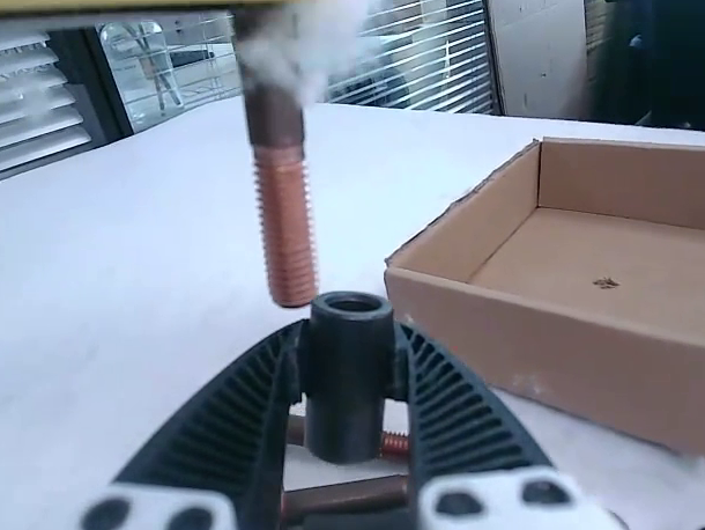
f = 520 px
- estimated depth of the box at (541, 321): 0.167 meters
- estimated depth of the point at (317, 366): 0.118 meters
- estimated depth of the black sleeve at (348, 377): 0.115 meters
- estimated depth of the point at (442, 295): 0.191 meters
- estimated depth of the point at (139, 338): 0.275 meters
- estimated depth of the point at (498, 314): 0.178 meters
